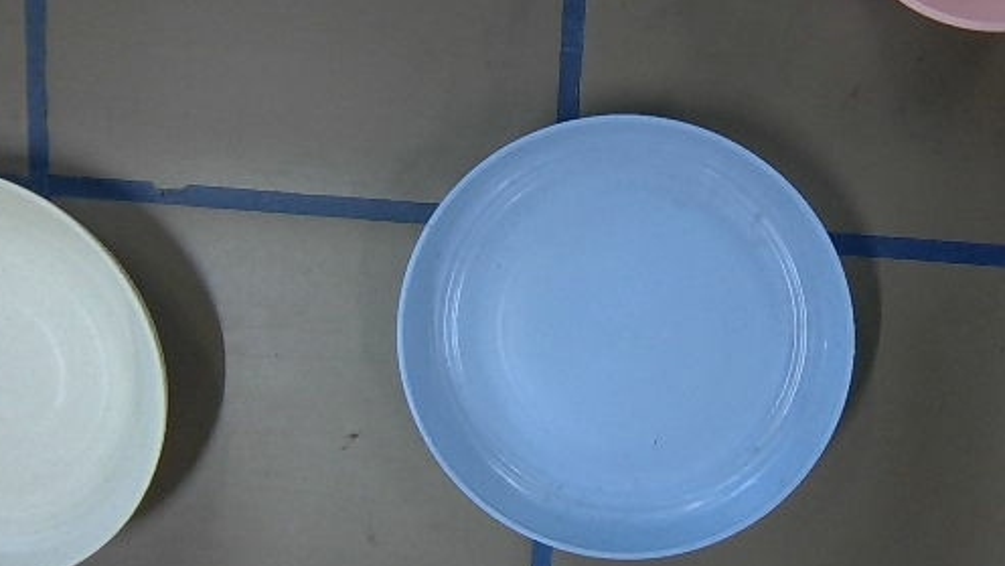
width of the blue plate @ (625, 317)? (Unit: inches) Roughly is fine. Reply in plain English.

The blue plate @ (625, 317): about 8 inches.

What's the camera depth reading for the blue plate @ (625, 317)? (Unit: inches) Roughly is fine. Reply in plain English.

Depth: 17 inches.

